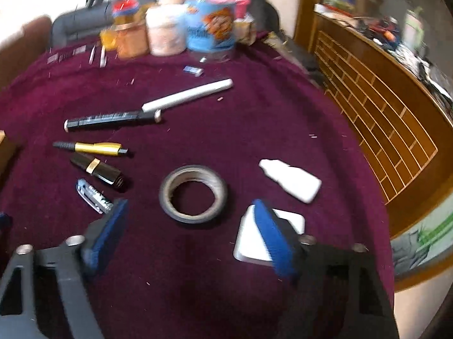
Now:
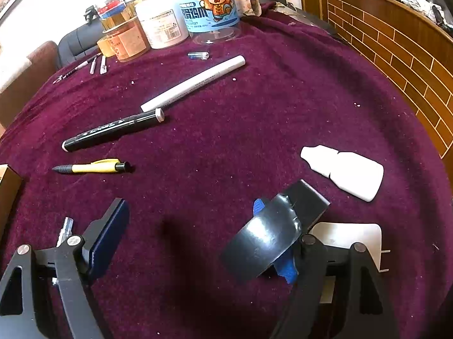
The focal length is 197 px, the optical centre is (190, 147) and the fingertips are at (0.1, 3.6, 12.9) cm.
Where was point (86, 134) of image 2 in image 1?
[90, 121]
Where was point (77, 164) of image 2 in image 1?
[80, 144]
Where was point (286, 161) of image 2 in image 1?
[249, 167]
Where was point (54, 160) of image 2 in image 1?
[52, 135]
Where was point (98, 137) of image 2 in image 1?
[102, 124]
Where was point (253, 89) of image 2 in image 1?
[235, 109]
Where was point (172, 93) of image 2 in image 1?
[169, 99]
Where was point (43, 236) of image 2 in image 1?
[39, 203]
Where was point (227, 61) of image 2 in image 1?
[218, 82]
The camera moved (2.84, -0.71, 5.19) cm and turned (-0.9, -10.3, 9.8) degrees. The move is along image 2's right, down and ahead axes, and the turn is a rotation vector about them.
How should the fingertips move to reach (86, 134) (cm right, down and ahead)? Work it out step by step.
In image 1: (90, 121)
Lens distortion: noticeable, but triangulation still works here
Without the rotation = (90, 121) rotated by (0.9, 10.3, -9.8) degrees = (128, 133)
Parallax in x = 128 − 86 = 42 px
Pixels from centre = 128 − 190 = -62 px
Depth = (focal length × move right − pixels from centre × move ahead) / parallax = (197 × 2.84 − (-62) × 5.19) / 42 = (559.48 − (-321.78)) / 42 = 881.26 / 42 = 21.0 cm
Right of the camera ≈ -12.3 cm
Down from the camera ≈ -1.5 cm
From the fingertips = (right, down, depth) − fingertips = (-12.3, -1.5, 21.0) − (0.1, 3.6, 12.9) = (-12.4, -5.1, 8.1) cm
Between the fingers? no
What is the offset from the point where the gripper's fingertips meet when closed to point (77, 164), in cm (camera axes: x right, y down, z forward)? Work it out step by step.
In image 1: (80, 144)
Lens distortion: noticeable, but triangulation still works here
Without the rotation = (80, 144) rotated by (0.9, 10.3, -9.8) degrees = (123, 156)
Parallax in x = 123 − 77 = 46 px
Pixels from centre = 123 − 190 = -67 px
Depth = (focal length × move right − pixels from centre × move ahead) / parallax = (197 × 2.84 − (-67) × 5.19) / 46 = (559.48 − (-347.73)) / 46 = 907.21 / 46 = 19.7 cm
Right of the camera ≈ -12.7 cm
Down from the camera ≈ 1.9 cm
From the fingertips = (right, down, depth) − fingertips = (-12.7, 1.9, 19.7) − (0.1, 3.6, 12.9) = (-12.8, -1.7, 6.8) cm
Between the fingers? no
